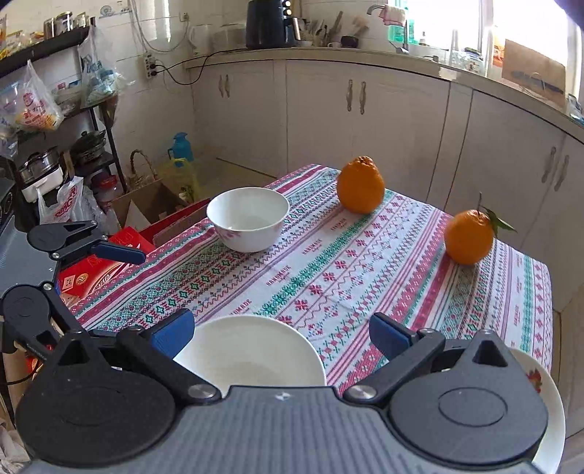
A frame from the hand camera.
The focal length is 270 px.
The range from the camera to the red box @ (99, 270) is 545 mm.
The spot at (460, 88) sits 655 mm from the camera.
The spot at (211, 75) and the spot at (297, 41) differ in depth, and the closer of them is the spot at (297, 41).
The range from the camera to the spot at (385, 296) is 308 mm.
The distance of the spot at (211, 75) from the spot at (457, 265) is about 1660 mm.
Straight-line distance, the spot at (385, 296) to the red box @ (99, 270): 612 mm.
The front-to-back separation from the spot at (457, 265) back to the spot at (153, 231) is 431 mm.
